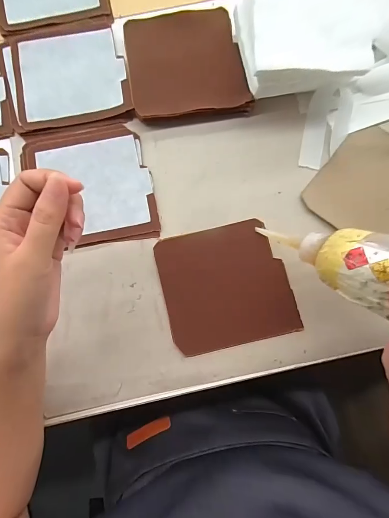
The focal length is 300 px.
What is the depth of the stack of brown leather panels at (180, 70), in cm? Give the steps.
Edge pixels: (128, 71), (241, 55)
True size ≈ 13.5 cm
Apparent size = √((241 - 128)² + (71 - 55)²) = 114 px
Distance = focal length · true size / apparent size = 300 · 13.5 / 114 = 35.5 cm
